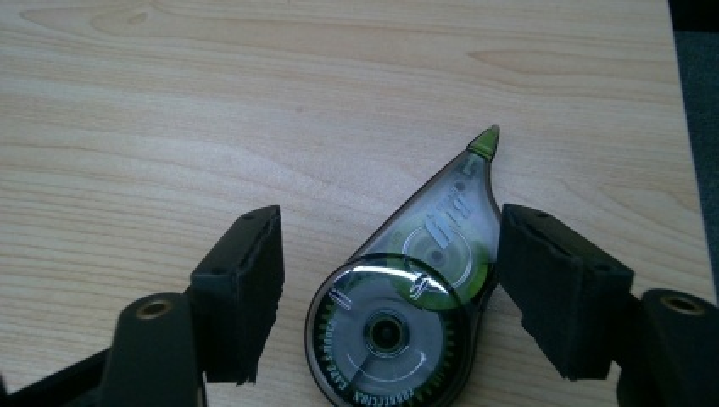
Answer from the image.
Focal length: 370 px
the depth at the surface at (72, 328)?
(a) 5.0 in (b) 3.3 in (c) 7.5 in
(a) 5.0 in
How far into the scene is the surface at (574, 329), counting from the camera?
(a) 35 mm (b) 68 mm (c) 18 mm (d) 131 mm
(b) 68 mm
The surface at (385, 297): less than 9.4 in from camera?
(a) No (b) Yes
(b) Yes
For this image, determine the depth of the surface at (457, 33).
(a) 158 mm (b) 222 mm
(a) 158 mm
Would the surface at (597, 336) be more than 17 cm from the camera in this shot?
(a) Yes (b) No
(b) No
